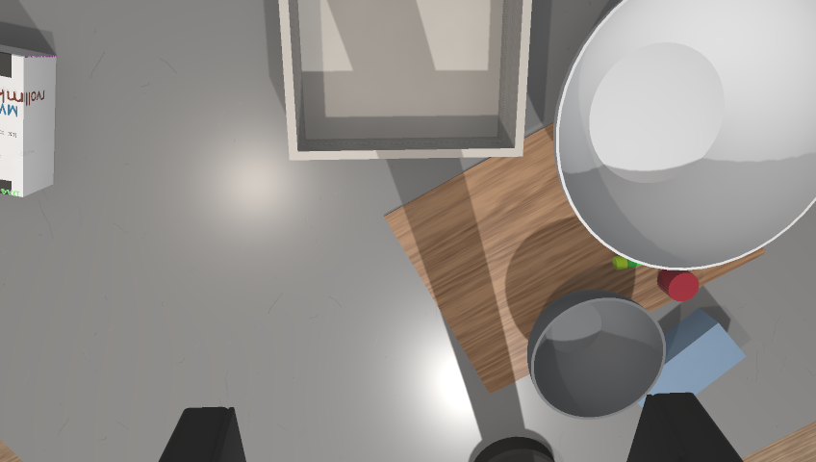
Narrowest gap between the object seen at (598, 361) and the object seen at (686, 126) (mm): 37
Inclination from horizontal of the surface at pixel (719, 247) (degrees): 71
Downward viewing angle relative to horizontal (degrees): 72
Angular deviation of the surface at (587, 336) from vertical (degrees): 90
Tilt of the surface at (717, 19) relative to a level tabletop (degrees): 45
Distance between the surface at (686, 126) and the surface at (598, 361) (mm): 228
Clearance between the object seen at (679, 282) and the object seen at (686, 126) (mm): 48
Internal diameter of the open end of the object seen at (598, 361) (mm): 112
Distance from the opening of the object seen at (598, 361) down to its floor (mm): 61
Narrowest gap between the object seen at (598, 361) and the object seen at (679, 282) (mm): 37
